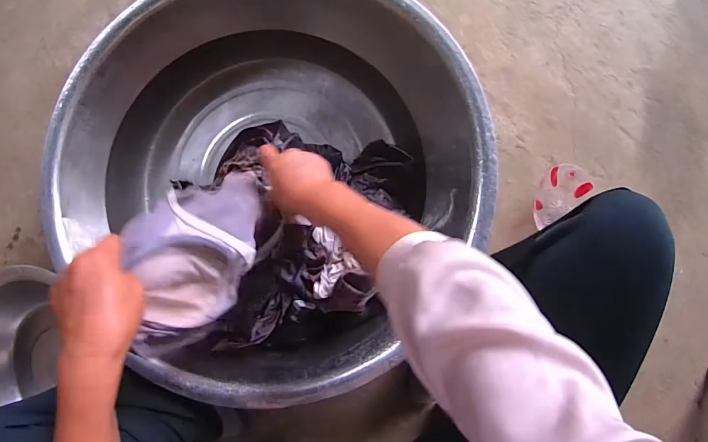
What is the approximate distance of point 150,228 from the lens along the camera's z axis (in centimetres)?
38.2

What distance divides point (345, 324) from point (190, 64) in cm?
51.1

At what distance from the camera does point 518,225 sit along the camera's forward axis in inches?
29.60

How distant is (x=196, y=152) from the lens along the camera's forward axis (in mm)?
720

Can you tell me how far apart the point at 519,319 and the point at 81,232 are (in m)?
0.607

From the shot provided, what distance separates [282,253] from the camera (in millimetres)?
608

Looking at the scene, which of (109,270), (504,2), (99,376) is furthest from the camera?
(504,2)

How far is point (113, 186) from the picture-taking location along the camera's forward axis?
0.659 m

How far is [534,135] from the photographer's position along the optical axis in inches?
30.45

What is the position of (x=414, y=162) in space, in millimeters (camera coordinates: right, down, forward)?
(100, -96, 711)

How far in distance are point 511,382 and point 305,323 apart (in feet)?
1.373

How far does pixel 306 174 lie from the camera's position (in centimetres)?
52.5

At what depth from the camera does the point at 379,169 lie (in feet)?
2.287

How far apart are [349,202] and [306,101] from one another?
0.342m

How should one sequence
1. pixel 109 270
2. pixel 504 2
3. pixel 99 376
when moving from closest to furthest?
pixel 99 376
pixel 109 270
pixel 504 2

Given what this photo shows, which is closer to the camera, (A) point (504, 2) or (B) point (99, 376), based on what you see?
(B) point (99, 376)

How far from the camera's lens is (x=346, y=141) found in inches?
28.93

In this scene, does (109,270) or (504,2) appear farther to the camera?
(504,2)

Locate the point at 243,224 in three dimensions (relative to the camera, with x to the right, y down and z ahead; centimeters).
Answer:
(-12.9, 0.4, 50.3)

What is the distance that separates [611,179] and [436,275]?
2.117 feet

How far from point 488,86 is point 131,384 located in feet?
2.528

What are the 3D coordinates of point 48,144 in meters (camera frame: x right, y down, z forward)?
(-0.461, -0.119, 0.541)
